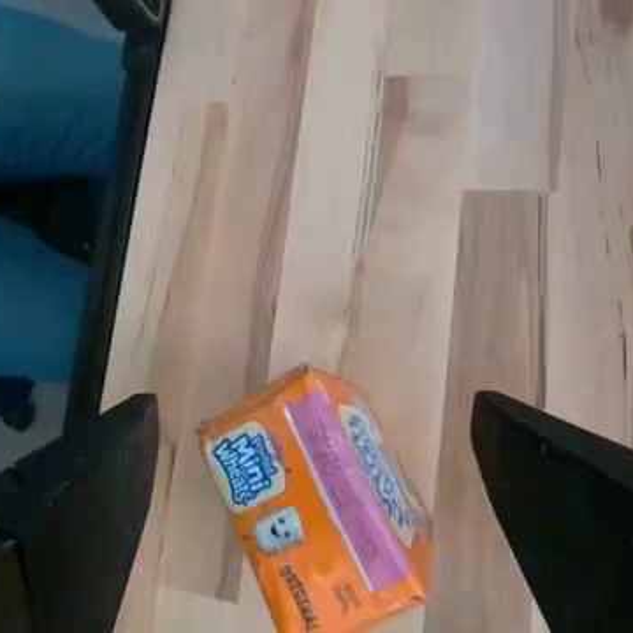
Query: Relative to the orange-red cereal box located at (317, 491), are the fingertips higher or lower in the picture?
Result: higher
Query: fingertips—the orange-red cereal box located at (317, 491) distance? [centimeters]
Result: about 5.9 centimeters
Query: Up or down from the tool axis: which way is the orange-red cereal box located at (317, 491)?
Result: down
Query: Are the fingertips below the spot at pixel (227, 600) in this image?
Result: no
